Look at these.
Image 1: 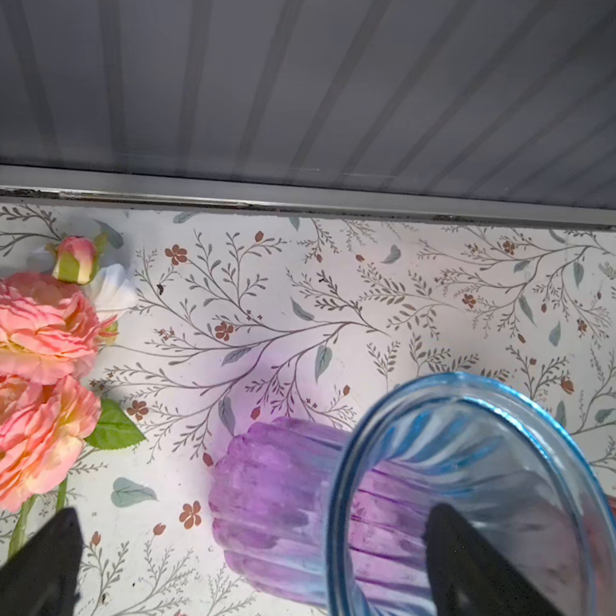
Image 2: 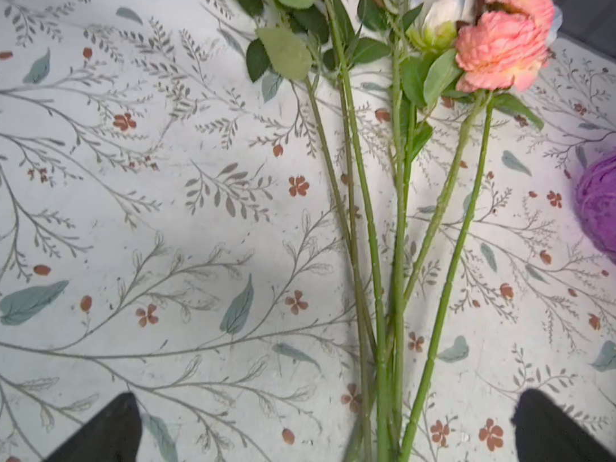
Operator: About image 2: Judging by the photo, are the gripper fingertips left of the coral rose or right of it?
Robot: Left
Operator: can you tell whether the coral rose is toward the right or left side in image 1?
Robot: Left
